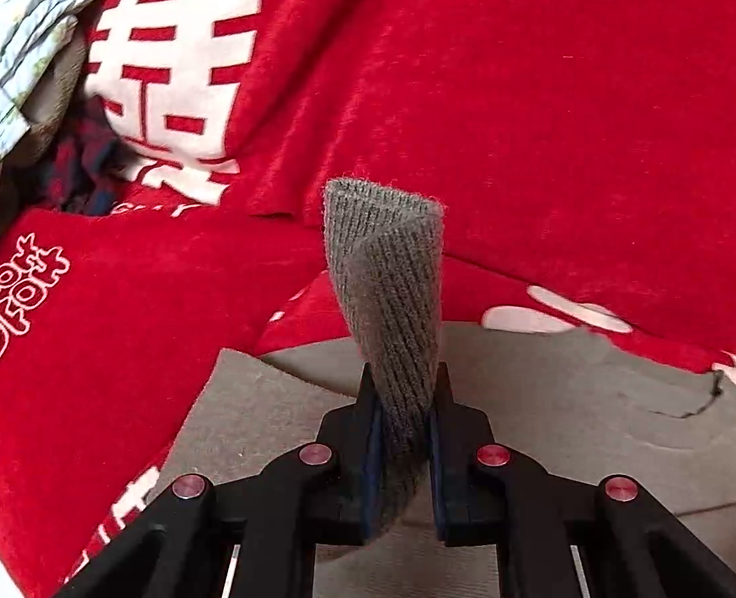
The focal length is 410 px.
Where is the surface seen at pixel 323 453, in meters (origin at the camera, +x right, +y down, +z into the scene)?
(-0.010, 0.032, 0.081)

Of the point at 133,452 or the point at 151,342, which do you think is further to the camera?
the point at 151,342

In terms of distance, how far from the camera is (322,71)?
31.5 centimetres

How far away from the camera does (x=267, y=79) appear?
325 mm

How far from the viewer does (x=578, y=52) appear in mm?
198

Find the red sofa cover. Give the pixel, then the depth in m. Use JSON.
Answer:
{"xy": [537, 79], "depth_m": 0.222}

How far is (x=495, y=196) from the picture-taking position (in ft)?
0.930

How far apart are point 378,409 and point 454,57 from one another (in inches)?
9.85

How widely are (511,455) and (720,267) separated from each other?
0.261m

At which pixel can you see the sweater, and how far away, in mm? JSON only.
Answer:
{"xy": [537, 414], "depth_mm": 260}

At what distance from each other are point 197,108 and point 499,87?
0.320m

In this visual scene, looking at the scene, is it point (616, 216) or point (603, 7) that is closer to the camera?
point (603, 7)

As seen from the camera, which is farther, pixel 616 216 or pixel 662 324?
pixel 662 324

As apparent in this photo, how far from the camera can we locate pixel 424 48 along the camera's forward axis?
256 millimetres

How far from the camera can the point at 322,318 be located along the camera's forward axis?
1.152 feet

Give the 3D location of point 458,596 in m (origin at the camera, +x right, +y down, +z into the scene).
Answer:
(0.047, 0.172, 0.187)

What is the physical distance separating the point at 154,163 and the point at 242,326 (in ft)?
1.053

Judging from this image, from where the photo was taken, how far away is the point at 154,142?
1.489 ft

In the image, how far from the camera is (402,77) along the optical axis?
279 mm
